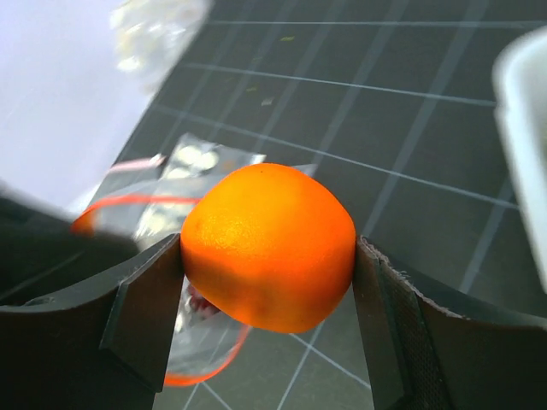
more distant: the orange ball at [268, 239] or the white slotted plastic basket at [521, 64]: white slotted plastic basket
